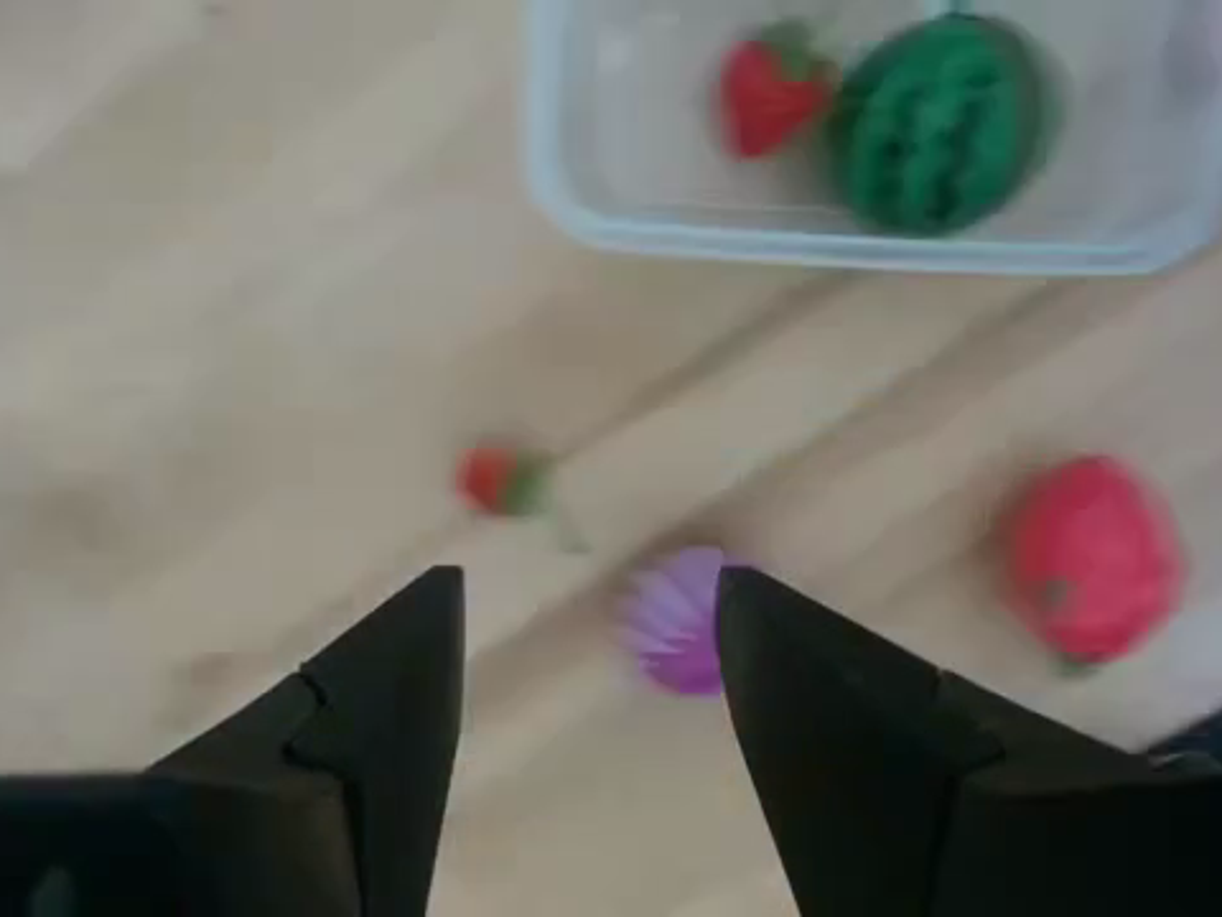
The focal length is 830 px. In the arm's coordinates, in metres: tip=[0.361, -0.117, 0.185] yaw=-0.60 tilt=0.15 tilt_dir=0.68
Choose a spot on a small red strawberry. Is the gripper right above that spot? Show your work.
Small red strawberry: at (780, 80)
Going straight down, the gripper lands at: (530, 411)
Error right in the picture: about 0.077 m
Error up in the picture: about 0.107 m
Picture right, in the arm's axes = (cos(yaw), sin(yaw)) = (cos(-0.60), sin(-0.60)) = (0.825, -0.565)
Picture up, in the arm's axes = (-sin(yaw), cos(yaw)) = (0.565, 0.825)
Move = error right * picture right + error up * picture up = 0.077 * (0.825, -0.565) + 0.107 * (0.565, 0.825) = (0.124, 0.045) m
Target = tip + move = (0.361, -0.117) + (0.124, 0.045) = (0.485, -0.072) m
Length of the move = sqrt(0.124^2 + 0.045^2) = 0.132 m
Lined up (within 0.02 m)? 0.132 >= 0.02, so no
